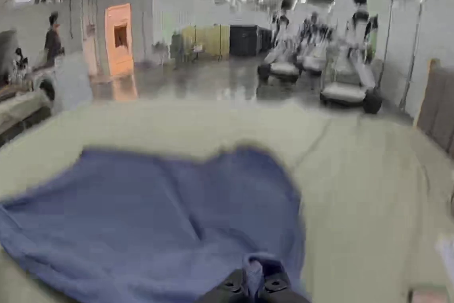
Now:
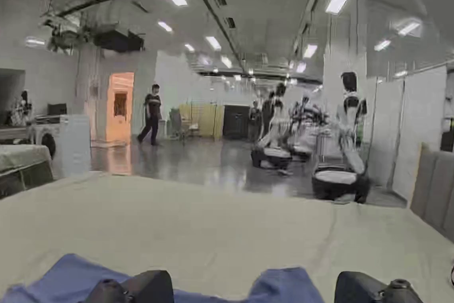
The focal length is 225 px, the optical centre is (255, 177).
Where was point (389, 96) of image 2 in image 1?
[405, 18]
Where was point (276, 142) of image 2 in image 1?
[283, 58]
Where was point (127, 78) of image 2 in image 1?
[123, 10]
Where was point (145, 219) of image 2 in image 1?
[129, 135]
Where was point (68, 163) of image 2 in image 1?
[68, 102]
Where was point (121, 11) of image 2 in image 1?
out of view
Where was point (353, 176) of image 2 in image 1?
[362, 92]
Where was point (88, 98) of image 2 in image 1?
[85, 37]
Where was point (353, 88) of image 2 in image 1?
[362, 2]
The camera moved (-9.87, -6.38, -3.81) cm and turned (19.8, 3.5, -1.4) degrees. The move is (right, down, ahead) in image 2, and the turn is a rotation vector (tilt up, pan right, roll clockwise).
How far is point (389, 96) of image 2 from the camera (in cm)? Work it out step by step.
In image 1: (405, 18)
Lens distortion: too large to triangulate
Estimated depth ≈ 322.0 cm
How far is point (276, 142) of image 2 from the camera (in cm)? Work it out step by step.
In image 1: (283, 58)
Lens distortion: too large to triangulate
Estimated depth ≈ 427.7 cm
